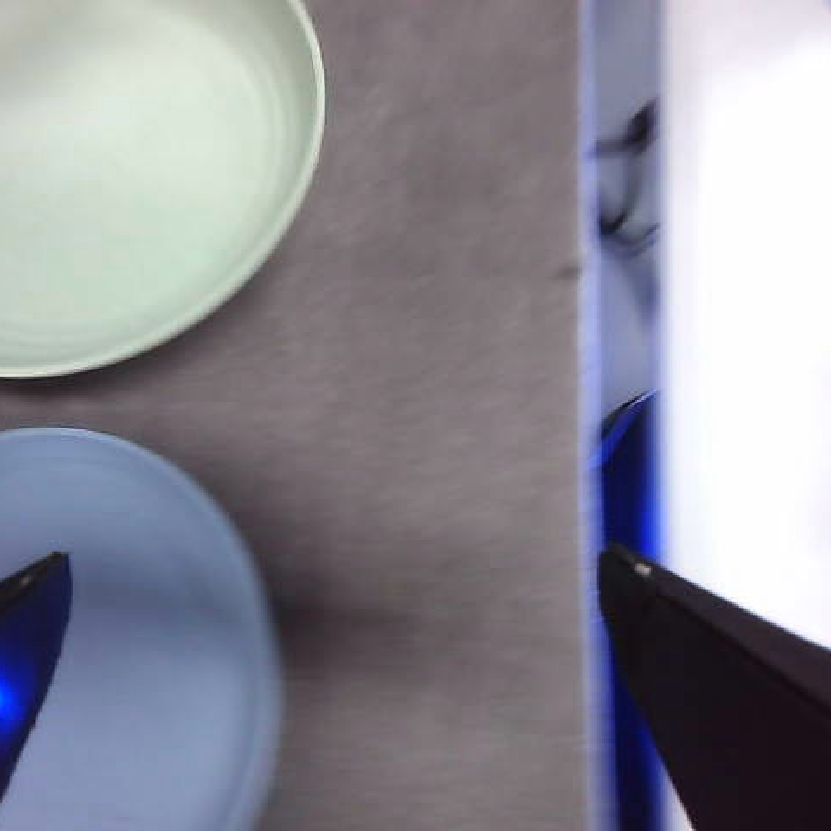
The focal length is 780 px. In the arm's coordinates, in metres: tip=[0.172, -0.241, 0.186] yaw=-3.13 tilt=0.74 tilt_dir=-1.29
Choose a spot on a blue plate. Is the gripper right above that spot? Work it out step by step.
Blue plate: pixel (142, 589)
Going straight down, the gripper lands at: (452, 643)
Error right in the picture: about -0.122 m
Error up in the picture: about 0.023 m
Picture right, in the arm's axes = (cos(yaw), sin(yaw)) = (cos(-3.13), sin(-3.13)) = (-1.000, -0.012)
Picture up, in the arm's axes = (-sin(yaw), cos(yaw)) = (0.012, -1.000)
Move = error right * picture right + error up * picture up = -0.122 * (-1.000, -0.012) + 0.023 * (0.012, -1.000) = (0.122, -0.022) m
Goal = tip + move = (0.172, -0.241) + (0.122, -0.022) = (0.294, -0.263) m
Distance to move = sqrt(0.122^2 + (-0.022)^2) = 0.124 m
Lined up (within 0.02 m)? 0.124 >= 0.02, so no
